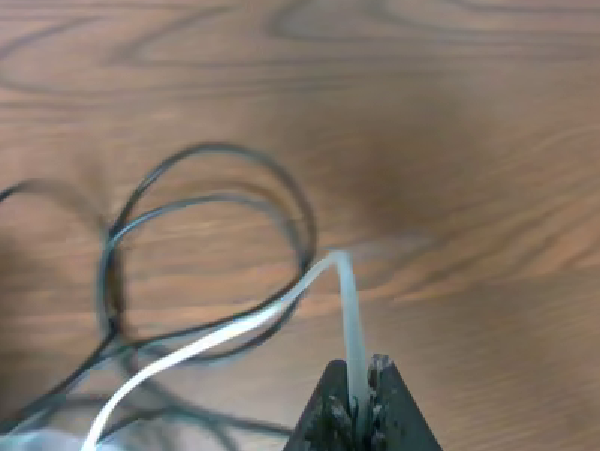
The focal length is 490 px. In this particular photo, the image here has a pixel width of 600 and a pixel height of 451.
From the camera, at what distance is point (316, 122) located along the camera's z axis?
16.43 inches

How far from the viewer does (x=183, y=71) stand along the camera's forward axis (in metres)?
0.430

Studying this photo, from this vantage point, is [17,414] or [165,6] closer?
[17,414]

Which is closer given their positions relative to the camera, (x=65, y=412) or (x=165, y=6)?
(x=65, y=412)

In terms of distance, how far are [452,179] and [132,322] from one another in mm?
277

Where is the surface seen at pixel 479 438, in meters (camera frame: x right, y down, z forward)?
(0.133, 0.157, 0.343)

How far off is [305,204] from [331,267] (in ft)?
0.182

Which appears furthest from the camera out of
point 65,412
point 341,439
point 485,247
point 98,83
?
point 98,83

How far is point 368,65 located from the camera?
0.434 metres

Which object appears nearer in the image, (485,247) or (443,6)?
(485,247)

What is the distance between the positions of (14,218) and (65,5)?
0.644 ft

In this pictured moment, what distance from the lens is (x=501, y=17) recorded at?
1.480ft

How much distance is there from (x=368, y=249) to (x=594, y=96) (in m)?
0.264

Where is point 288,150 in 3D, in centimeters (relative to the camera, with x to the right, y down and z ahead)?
(-0.9, -6.2, 40.9)

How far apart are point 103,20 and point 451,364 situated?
0.413m

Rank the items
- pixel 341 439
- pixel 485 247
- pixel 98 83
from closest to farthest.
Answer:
pixel 341 439
pixel 485 247
pixel 98 83

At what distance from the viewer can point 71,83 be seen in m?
0.426

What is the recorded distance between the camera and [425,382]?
35.5 cm

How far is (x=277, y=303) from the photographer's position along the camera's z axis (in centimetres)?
37.3

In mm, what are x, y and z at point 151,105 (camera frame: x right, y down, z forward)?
(-122, -100, 421)

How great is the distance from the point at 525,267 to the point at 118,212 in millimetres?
328

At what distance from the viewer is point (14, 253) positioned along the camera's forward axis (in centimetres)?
38.4

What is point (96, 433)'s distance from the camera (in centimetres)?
34.7
